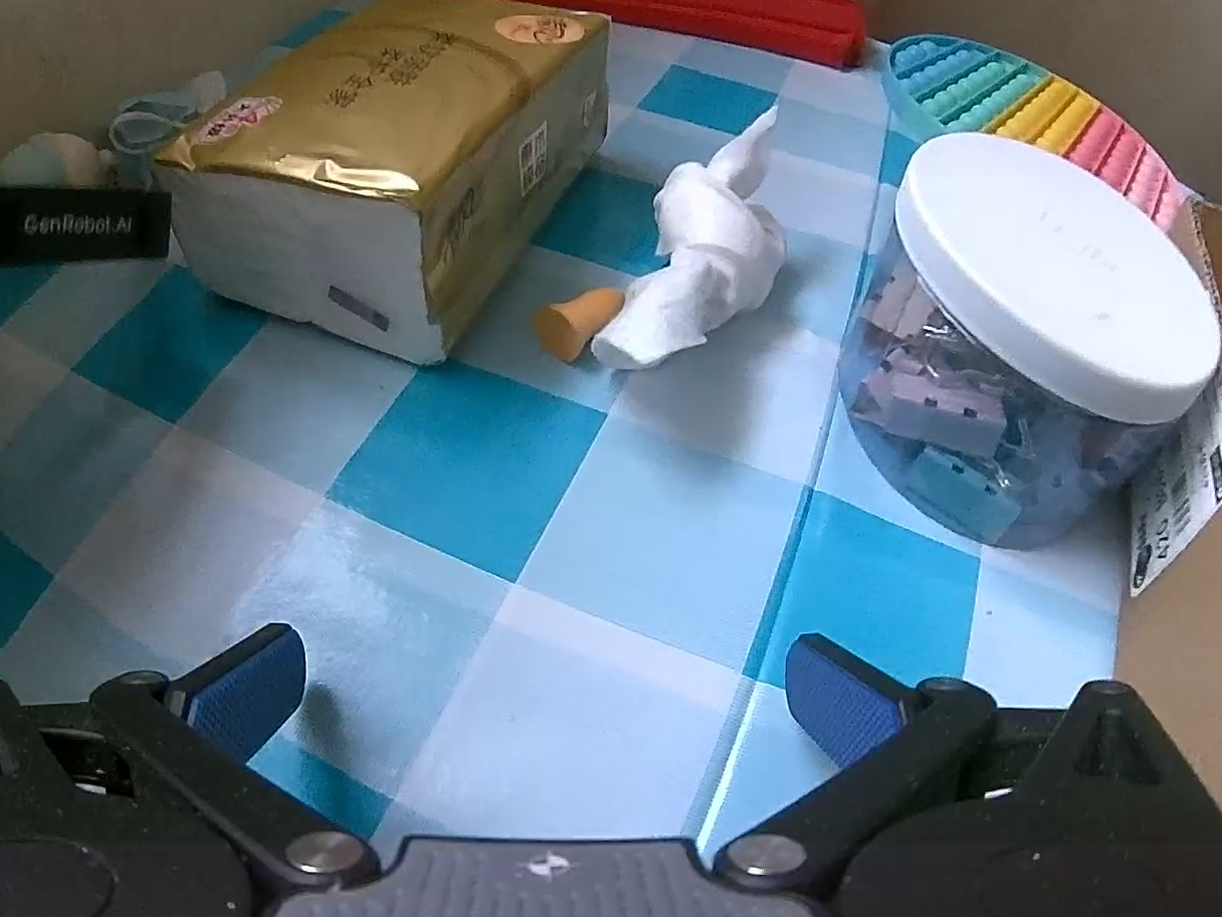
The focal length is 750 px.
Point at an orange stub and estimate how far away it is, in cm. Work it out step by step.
Location: (574, 321)
Edge pixels: (544, 350), (598, 288)
Apparent size = sqrt((598 - 544)^2 + (350 - 288)^2) = 82 px
Actual size ≈ 2.5 cm
Depth = focal length * actual size / apparent size = 750 * 2.5 / 82 = 22.9 cm
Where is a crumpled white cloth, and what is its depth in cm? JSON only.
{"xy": [698, 261], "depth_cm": 20.1}
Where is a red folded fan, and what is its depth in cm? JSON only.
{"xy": [644, 5], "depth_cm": 36.8}
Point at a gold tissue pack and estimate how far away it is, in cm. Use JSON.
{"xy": [394, 174], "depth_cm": 17.4}
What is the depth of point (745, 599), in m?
0.177
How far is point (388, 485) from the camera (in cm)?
19.5
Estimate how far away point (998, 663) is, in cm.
16.5
